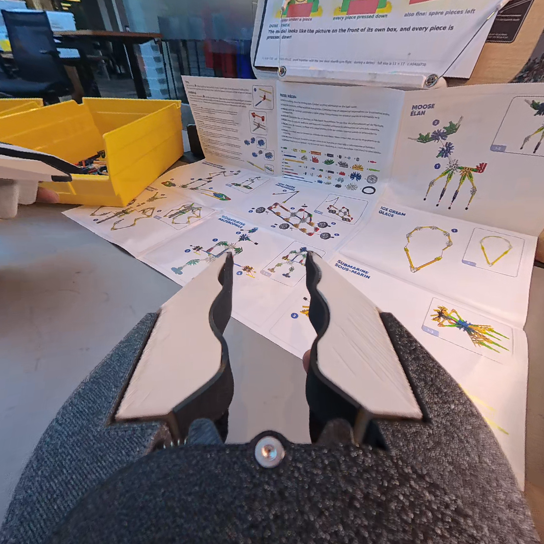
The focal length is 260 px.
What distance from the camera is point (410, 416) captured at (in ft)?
0.199

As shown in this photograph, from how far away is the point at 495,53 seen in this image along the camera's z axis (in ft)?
0.910

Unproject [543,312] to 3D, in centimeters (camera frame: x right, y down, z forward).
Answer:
(26.0, 3.9, 25.0)

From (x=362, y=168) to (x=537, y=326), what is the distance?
28.3 cm

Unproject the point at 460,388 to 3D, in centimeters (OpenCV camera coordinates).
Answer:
(4.9, 3.0, 6.7)

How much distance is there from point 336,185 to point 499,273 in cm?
24.6

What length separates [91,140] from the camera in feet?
1.902

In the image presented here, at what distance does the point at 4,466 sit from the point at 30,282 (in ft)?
0.616

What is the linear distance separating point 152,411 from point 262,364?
0.153 m

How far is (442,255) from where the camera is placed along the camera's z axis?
314 millimetres

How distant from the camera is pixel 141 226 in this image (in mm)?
366

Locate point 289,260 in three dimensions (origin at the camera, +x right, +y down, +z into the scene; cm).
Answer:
(2.1, -1.3, 31.2)

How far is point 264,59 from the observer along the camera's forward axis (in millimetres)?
395

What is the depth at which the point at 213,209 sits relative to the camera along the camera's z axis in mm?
406

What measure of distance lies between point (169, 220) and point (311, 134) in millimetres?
248

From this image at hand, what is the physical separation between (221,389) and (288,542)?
0.036m

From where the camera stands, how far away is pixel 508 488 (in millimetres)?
48

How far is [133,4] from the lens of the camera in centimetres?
451.2

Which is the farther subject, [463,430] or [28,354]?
[28,354]
